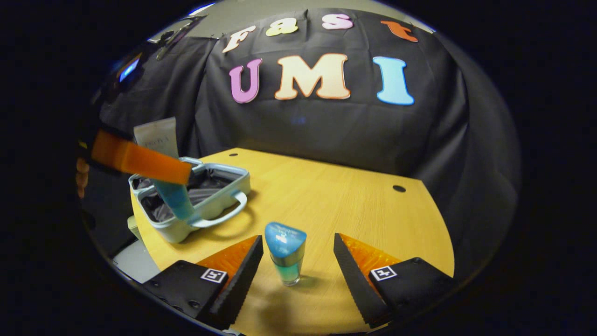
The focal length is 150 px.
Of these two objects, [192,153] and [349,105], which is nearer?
[349,105]

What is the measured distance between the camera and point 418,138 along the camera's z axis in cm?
52.4

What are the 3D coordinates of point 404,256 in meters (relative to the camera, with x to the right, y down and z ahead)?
(0.240, 0.216, 0.222)

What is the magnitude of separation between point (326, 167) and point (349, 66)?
58.8 cm

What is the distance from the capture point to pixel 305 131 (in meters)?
0.731

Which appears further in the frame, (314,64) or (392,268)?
(314,64)

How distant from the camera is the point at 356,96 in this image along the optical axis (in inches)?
22.67

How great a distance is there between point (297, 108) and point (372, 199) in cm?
58.2

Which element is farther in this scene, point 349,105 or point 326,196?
point 349,105

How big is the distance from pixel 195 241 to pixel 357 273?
1.135ft

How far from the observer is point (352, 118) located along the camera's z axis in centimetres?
61.8

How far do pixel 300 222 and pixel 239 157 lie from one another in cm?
60.1

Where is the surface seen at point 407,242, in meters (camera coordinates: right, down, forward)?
(0.270, 0.198, 0.258)

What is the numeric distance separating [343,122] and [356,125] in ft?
0.216

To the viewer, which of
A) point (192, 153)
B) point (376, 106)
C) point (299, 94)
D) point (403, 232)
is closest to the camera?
point (403, 232)

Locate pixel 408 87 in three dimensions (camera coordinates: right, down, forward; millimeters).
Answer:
(522, -447, 453)

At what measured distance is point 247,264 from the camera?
0.306ft

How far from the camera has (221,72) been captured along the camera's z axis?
2.443 ft

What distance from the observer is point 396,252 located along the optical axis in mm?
240

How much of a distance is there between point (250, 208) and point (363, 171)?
529 millimetres

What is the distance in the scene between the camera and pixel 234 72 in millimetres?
709

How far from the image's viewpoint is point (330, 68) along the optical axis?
0.561 metres

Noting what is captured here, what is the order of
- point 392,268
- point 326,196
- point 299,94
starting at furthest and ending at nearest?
point 299,94
point 326,196
point 392,268
